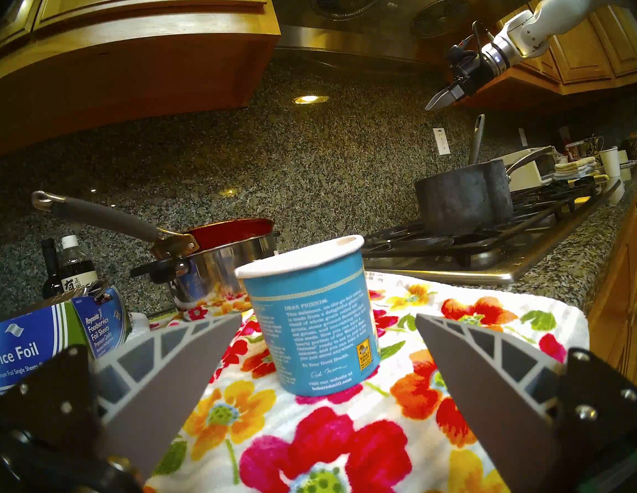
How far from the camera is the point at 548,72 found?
101.6 cm

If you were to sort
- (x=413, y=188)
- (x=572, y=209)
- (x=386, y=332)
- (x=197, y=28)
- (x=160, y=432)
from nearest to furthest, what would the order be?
1. (x=160, y=432)
2. (x=386, y=332)
3. (x=197, y=28)
4. (x=572, y=209)
5. (x=413, y=188)

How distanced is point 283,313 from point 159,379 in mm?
84

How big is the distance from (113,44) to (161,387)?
52.1 centimetres

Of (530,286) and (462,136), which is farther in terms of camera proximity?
(462,136)

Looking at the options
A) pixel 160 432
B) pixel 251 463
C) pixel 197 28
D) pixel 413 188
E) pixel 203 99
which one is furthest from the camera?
pixel 413 188

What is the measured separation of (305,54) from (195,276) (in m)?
0.72

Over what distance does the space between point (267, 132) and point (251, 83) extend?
0.15m

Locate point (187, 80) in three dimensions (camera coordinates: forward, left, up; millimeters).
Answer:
(511, 273, 343)

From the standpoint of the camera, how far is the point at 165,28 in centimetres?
36.3

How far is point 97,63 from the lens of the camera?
14.01 inches

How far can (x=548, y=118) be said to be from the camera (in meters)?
1.58

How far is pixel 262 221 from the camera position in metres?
0.43

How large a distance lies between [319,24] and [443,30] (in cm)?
48.4

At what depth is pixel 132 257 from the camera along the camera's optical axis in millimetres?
573

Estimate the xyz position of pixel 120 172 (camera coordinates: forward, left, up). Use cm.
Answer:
(56.7, 45.4, 16.9)

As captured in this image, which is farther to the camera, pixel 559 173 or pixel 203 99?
pixel 559 173

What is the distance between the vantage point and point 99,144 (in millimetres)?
547

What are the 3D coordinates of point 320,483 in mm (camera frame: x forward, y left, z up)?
(95, 0, -95)

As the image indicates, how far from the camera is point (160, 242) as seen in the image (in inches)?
13.59

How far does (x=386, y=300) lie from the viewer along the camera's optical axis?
285mm

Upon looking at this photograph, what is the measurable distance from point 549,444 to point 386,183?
35.97 inches

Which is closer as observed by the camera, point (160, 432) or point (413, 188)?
point (160, 432)
